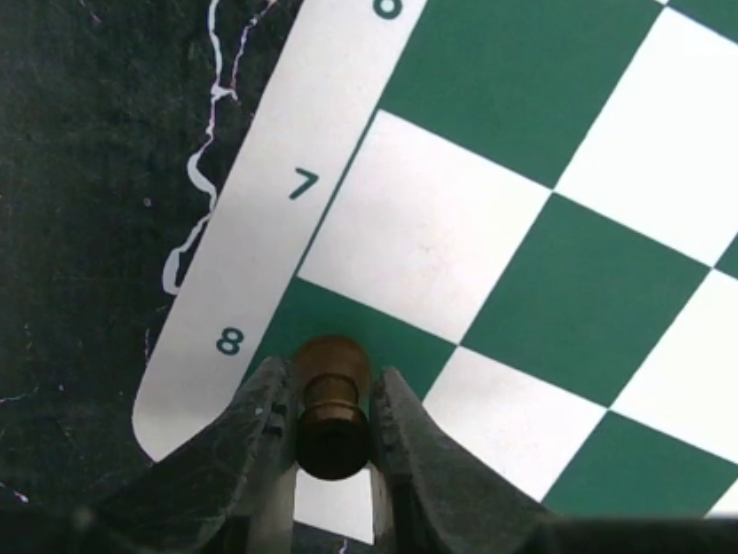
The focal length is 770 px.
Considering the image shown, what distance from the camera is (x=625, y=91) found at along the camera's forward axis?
138mm

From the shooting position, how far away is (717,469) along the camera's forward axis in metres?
0.173

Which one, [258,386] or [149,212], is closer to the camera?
[258,386]

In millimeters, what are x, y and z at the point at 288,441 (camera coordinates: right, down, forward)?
(-12, 25, 114)

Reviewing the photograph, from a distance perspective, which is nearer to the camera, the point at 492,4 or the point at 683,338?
the point at 492,4

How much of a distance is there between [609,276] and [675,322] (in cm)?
1.8

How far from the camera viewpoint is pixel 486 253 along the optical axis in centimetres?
15.1

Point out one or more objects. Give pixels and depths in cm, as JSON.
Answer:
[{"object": "board", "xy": [689, 194], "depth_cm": 14.6}]

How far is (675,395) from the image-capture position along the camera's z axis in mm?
165

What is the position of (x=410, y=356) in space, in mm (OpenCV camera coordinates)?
(9, 16, 160)

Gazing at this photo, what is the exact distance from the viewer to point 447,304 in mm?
156

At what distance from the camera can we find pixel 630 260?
152mm

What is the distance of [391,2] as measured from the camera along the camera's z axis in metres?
0.132

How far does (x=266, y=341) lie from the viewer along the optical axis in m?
0.159

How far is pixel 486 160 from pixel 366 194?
23 mm

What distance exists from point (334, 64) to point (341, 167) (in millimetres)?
19

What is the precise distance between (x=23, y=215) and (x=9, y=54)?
0.031m
